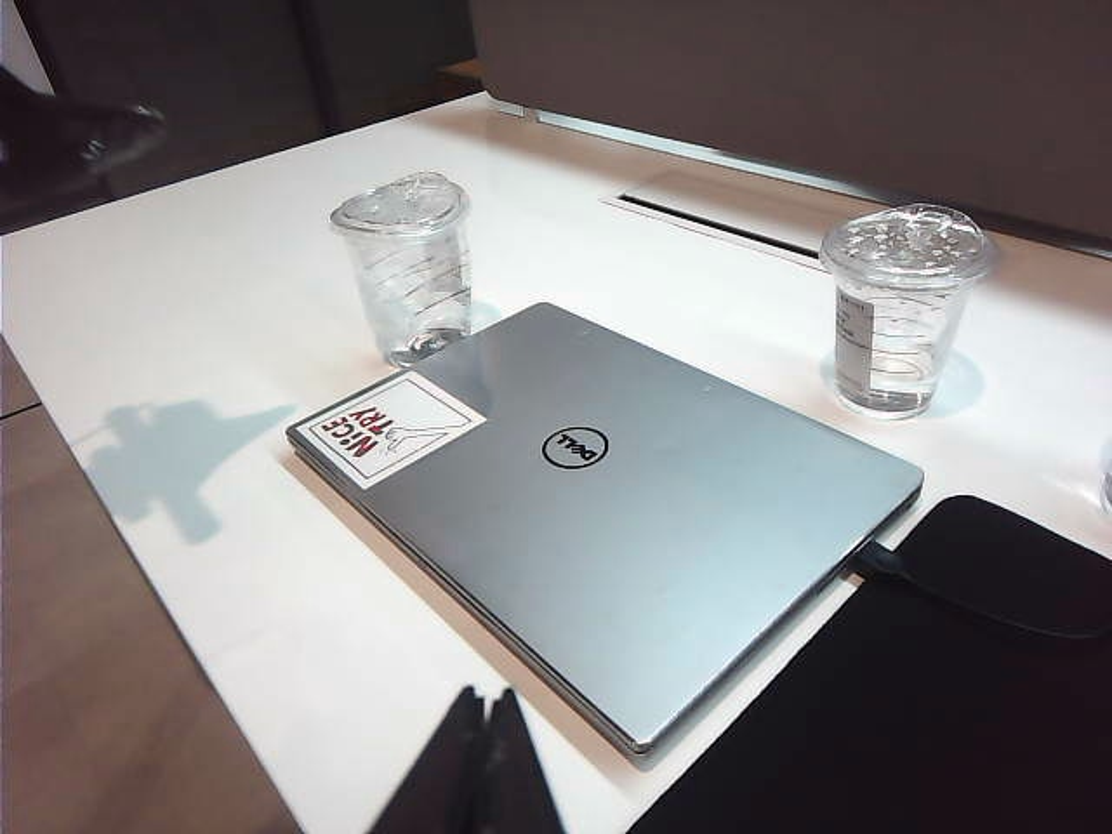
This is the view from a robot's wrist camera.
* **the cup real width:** 8cm
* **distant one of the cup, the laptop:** the cup
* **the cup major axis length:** 12cm
